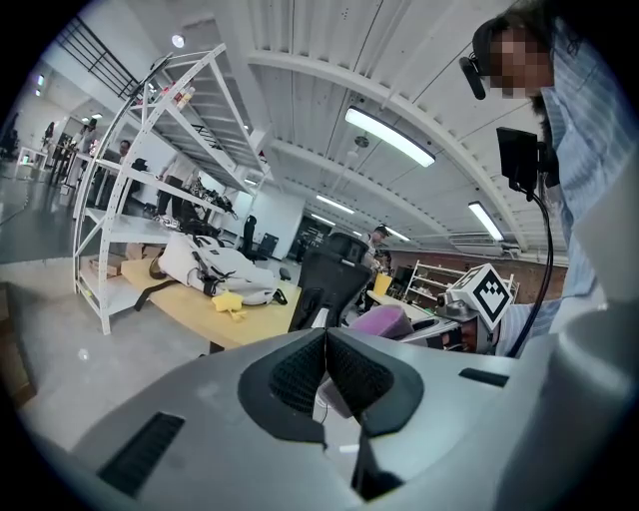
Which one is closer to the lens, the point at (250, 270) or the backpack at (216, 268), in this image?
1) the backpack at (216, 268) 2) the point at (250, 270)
1
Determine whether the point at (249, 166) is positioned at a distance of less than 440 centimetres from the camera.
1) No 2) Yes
2
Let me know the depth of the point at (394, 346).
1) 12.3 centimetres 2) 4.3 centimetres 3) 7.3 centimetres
3
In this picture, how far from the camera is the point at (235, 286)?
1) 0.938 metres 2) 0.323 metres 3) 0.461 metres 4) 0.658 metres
3
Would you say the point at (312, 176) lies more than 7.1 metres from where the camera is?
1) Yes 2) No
2
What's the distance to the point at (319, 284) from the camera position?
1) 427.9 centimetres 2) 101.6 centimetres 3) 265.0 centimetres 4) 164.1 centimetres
2
